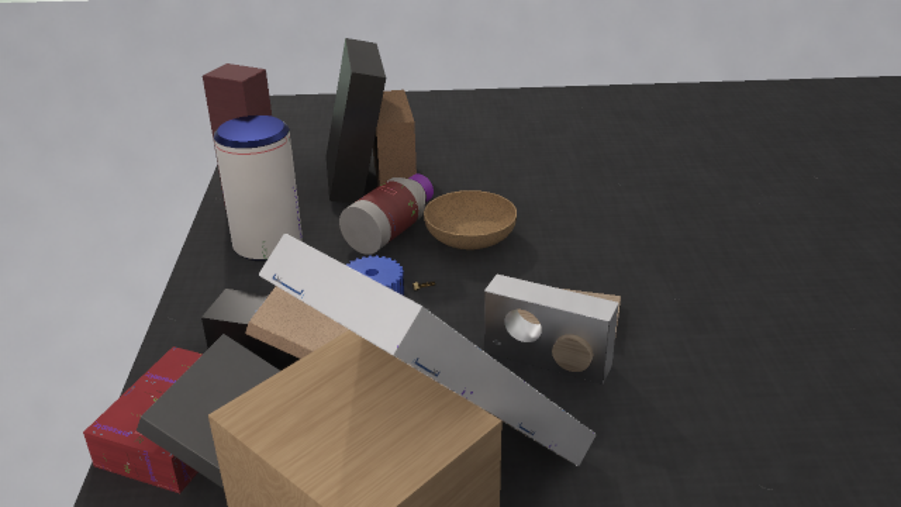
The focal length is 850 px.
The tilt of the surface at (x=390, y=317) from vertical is 50 degrees.
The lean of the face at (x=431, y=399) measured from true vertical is 90 degrees.
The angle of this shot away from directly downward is 58 degrees.
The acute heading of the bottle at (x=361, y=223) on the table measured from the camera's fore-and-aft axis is 33 degrees.
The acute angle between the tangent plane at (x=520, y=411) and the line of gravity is 0 degrees.
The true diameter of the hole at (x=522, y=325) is 3.0 cm.
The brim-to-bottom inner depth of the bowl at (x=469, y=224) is 2.1 cm.
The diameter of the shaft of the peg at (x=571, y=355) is 3.0 cm.
